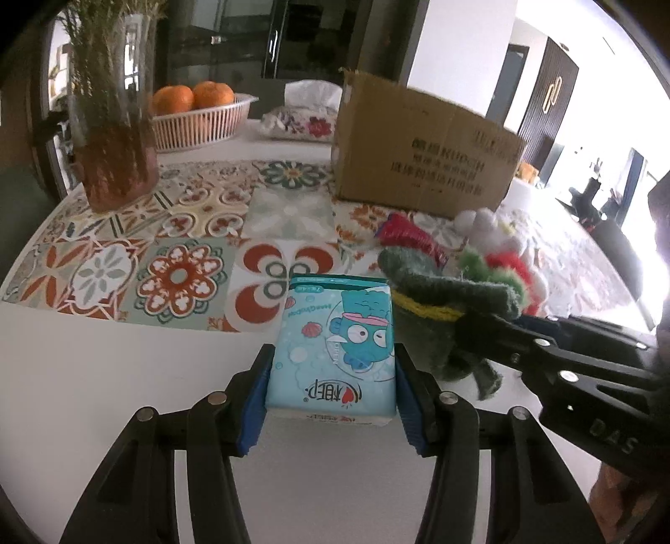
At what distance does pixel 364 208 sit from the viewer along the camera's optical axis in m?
0.298

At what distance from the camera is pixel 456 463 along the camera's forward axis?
48mm

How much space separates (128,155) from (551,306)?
57.3 centimetres

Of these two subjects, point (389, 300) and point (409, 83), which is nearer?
point (389, 300)

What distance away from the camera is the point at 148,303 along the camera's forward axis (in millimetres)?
164

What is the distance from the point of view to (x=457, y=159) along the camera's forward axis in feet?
0.817

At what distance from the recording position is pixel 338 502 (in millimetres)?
104

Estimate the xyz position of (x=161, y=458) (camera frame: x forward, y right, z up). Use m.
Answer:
(0.050, -0.050, -0.051)

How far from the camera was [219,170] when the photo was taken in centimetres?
31.7

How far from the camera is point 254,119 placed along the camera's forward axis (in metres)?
0.527

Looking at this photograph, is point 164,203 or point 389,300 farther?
point 164,203

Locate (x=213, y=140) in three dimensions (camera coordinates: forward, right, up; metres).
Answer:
(0.383, -0.217, 0.264)

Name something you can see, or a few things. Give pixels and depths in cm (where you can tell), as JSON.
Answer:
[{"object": "bench", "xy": [105, 377]}, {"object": "patterned tile mat", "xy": [189, 234], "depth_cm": 22.0}, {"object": "light-blue tissue pack", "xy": [335, 352], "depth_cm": 10.2}]

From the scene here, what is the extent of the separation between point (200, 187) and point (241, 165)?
0.081 m

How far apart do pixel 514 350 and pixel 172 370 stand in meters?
0.188

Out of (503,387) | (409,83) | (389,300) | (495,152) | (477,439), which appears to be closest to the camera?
(477,439)

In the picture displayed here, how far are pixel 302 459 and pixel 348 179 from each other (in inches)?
10.57

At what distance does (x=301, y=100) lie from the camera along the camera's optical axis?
1.367 ft
